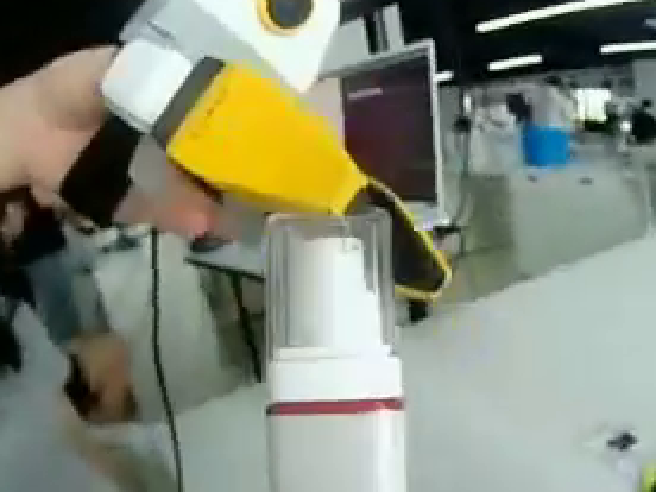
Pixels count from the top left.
- Does the pump bottle located at (329,464) sit beyond the 0.05 metres mark from the camera?
- Yes.
- What depth does the camera see point (429,274) at? No need to be exact.
- 0.12 metres.
- How far off is point (650,82) from the pump bottle located at (329,464)? No need to be exact.
- 5.83 metres.
- Point (535,400) further away than point (650,82)?
- No.
